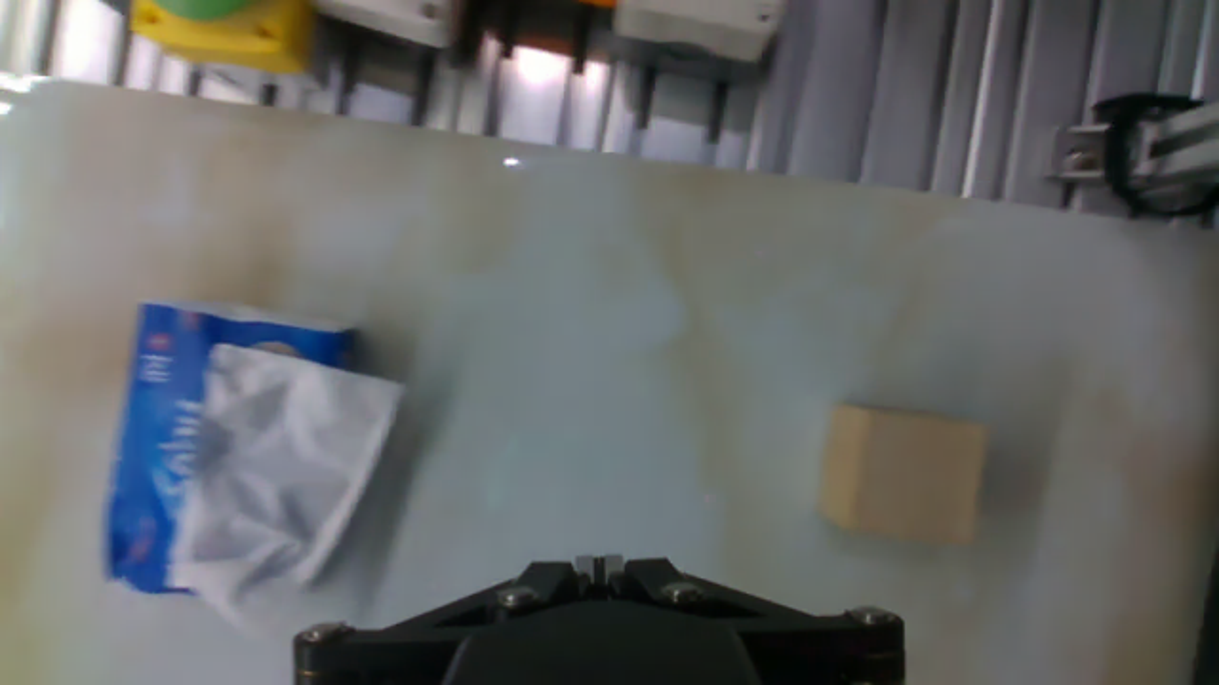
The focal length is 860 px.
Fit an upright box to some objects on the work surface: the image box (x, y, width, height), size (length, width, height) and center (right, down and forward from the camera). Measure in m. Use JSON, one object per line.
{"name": "blue tissue packet", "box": [107, 303, 247, 291], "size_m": [0.144, 0.094, 0.053], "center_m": [-0.191, 0.053, 0.434]}
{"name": "wooden block", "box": [819, 405, 168, 139], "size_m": [0.064, 0.059, 0.061], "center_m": [0.144, 0.064, 0.441]}

